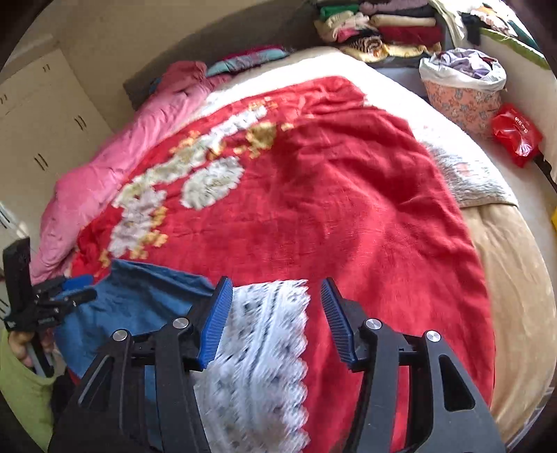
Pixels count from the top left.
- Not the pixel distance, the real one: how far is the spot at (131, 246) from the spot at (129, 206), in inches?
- approximately 6 inches
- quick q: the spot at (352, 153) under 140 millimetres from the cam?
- no
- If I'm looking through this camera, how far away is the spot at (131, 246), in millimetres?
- approximately 301 millimetres
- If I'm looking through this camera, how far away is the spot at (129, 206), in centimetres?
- approximately 39 centimetres
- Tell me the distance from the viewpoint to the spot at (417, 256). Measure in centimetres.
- approximately 14 centimetres
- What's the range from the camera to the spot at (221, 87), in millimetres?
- approximately 1093 millimetres
